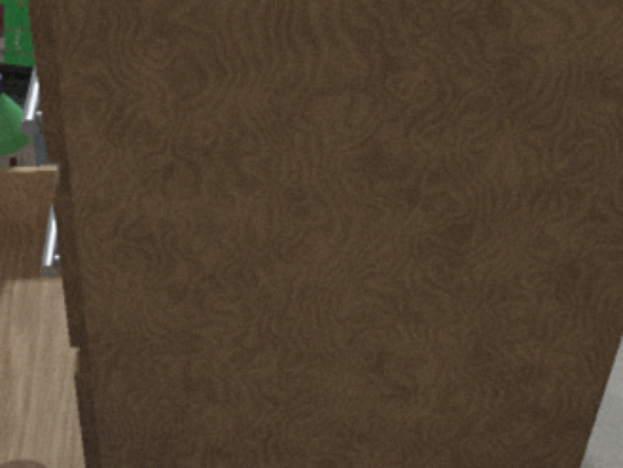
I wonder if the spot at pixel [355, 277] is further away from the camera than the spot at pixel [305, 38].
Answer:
yes
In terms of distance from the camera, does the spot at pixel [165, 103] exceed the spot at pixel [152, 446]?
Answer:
no
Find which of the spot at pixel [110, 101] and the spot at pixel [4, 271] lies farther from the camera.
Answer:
the spot at pixel [4, 271]
